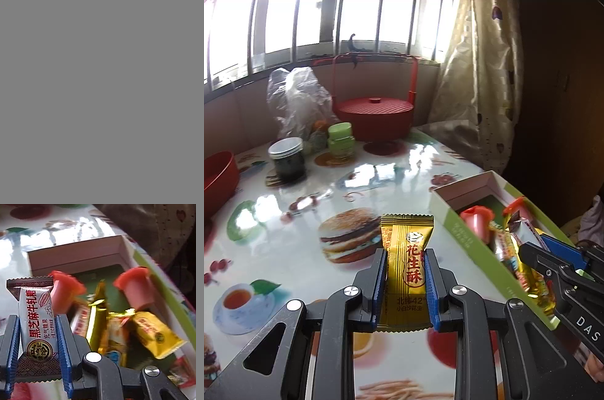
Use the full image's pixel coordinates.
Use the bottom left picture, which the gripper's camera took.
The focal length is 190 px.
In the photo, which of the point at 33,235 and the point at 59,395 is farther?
the point at 33,235

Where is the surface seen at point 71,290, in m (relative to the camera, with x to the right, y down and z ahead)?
(-0.028, -0.013, 0.208)

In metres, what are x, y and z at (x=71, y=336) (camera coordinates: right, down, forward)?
(-0.013, 0.018, 0.100)

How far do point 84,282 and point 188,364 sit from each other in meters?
0.171

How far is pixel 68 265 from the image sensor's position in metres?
0.276

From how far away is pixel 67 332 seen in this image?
102 millimetres

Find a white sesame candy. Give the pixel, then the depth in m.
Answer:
(36, 324), 0.108 m

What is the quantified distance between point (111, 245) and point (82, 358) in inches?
9.13

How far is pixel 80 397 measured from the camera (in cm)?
7.5

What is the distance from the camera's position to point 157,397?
0.220 ft

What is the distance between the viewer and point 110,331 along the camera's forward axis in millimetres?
193

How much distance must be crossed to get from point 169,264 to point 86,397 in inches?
25.18

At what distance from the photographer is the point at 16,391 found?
0.164m

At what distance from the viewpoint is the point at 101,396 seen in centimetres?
6.5

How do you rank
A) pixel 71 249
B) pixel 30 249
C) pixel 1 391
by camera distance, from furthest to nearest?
pixel 30 249 → pixel 71 249 → pixel 1 391

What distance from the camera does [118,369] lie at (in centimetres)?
8.2

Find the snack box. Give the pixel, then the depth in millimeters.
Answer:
(173, 310), 217 millimeters

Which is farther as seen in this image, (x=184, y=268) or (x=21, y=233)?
(x=184, y=268)

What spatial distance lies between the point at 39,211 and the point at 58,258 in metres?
0.204
